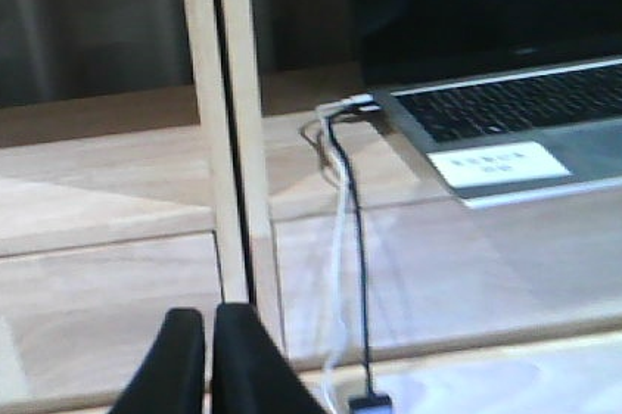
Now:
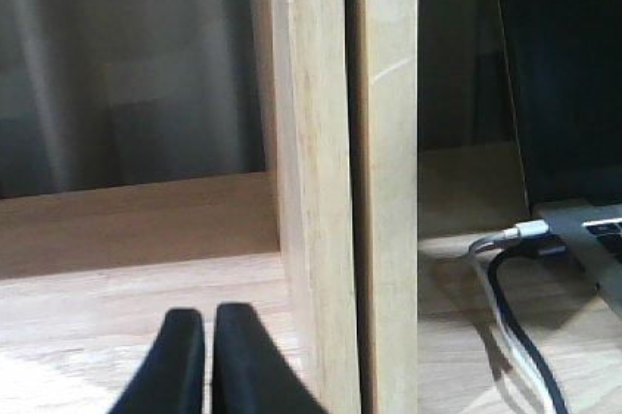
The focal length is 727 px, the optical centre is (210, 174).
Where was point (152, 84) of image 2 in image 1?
[114, 25]
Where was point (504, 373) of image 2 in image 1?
[326, 167]
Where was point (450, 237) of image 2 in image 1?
[314, 111]
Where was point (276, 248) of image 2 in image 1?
[199, 122]
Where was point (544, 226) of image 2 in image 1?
[368, 97]
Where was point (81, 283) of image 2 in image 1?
[66, 146]
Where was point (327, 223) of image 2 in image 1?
[204, 52]
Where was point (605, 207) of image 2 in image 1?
[408, 84]
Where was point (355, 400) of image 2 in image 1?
[228, 162]
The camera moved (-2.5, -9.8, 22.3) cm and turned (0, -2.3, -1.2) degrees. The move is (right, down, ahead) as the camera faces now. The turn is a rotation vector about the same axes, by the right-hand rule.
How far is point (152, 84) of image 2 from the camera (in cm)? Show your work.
Match in image 1: (114, 25)
Lens distortion: small
With the camera's turn undone = (114, 25) rotated by (0, 2.3, 1.2) degrees = (147, 24)
Disparity in y = 24 − 84 = -60 px
Pixels from centre = 24 − 174 = -150 px
Depth = (focal length × move down − pixels from centre × move ahead) ÷ disparity = (727 × (-9.8) − (-150) × 22.3) ÷ (-60) = (-7124.6 − (-3345)) ÷ (-60) = -3779.6 ÷ (-60) = 63.0 cm
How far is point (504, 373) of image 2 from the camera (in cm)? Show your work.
Match in image 1: (326, 167)
Lens distortion: small
With the camera's turn undone = (326, 167) rotated by (0, 2.3, 1.2) degrees = (356, 170)
Disparity in y = 170 − 373 = -203 px
Pixels from centre = 170 − 174 = -4 px
Depth = (focal length × move down − pixels from centre × move ahead) ÷ disparity = (727 × (-9.8) − (-4) × 22.3) ÷ (-203) = (-7124.6 − (-89.2)) ÷ (-203) = -7035.4 ÷ (-203) = 34.7 cm
